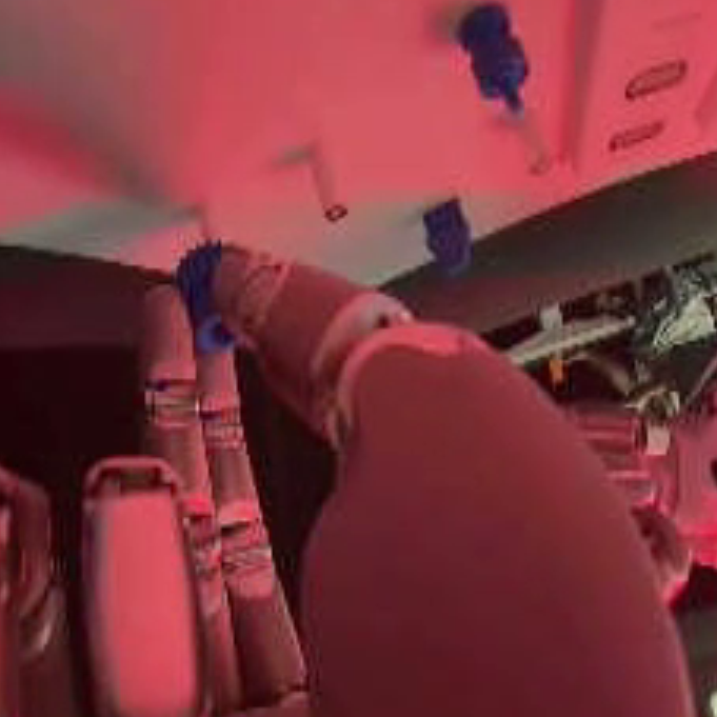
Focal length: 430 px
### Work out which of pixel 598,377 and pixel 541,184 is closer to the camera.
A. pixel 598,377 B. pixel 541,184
B

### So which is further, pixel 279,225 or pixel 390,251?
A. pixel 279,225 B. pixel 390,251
B

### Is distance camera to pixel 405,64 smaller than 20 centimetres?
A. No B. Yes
B

